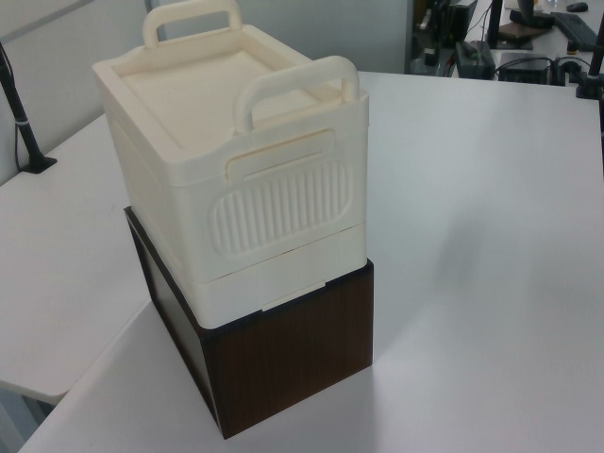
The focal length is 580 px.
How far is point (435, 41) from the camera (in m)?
1.037
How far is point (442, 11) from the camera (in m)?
1.002
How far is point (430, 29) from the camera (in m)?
0.987
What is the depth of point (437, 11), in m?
0.992
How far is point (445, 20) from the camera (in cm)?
102.9
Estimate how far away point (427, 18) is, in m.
0.993
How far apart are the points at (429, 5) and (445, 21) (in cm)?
6.2
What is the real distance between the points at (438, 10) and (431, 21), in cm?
2.0
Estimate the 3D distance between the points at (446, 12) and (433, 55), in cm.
7.6
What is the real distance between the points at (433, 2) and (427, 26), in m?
0.040
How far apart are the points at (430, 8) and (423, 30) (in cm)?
3.9
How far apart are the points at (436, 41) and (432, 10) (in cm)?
6.5
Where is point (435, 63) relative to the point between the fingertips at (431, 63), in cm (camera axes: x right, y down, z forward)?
0.4, 0.4, -1.4
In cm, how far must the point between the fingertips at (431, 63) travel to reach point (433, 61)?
1.5
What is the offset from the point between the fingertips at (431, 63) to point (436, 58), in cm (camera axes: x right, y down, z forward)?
0.4, -0.5, -2.0
